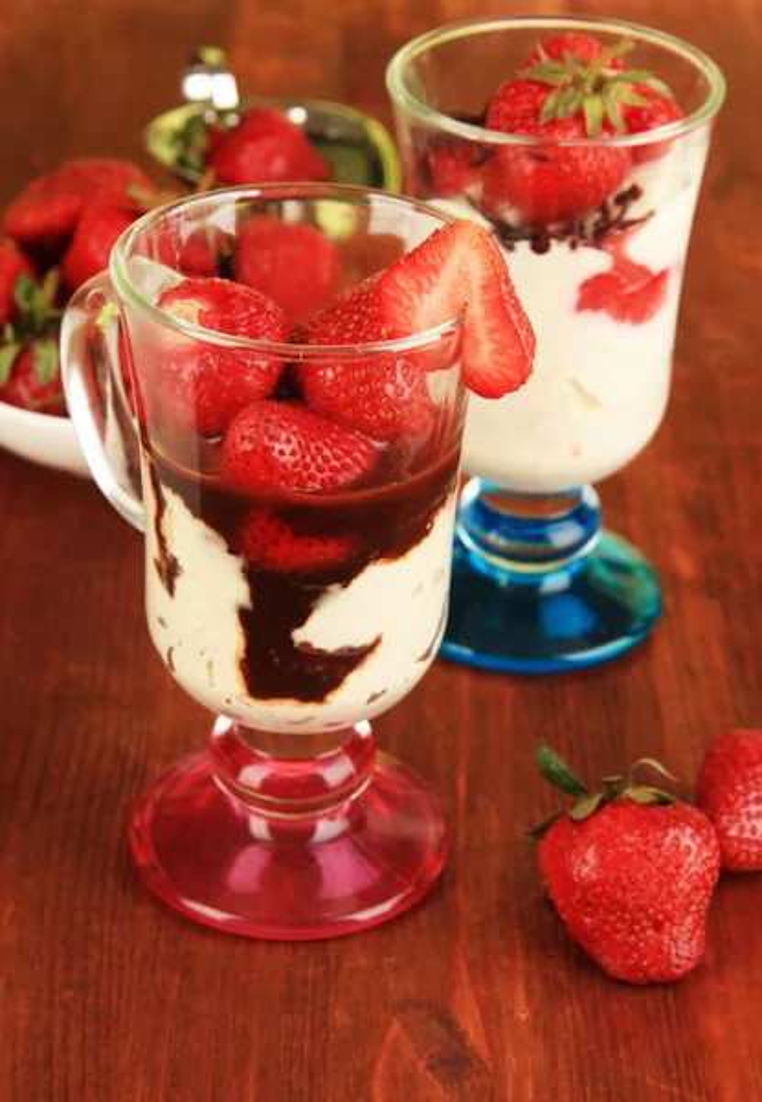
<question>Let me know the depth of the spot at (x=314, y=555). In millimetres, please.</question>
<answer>525</answer>
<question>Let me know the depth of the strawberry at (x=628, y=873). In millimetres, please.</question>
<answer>544</answer>
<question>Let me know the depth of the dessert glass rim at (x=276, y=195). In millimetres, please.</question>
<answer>567</answer>
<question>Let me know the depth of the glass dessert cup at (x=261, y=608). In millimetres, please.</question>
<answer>534</answer>
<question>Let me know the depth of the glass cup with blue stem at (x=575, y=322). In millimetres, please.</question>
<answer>616</answer>
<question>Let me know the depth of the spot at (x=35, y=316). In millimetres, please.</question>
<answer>698</answer>
